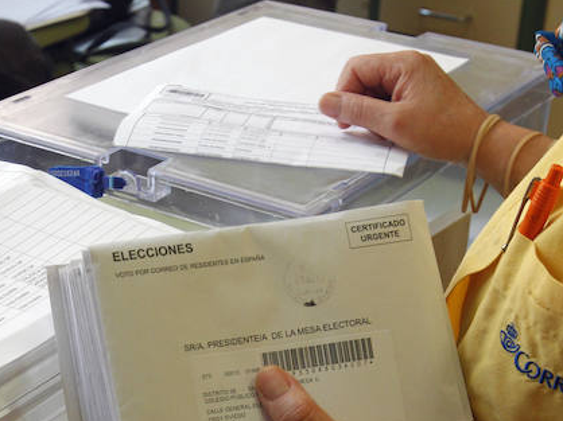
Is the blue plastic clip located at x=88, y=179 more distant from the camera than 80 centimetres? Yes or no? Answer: Yes
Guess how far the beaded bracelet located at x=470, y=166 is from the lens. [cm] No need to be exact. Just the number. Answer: 117
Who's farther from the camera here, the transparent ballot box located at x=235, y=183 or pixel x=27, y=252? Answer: transparent ballot box located at x=235, y=183
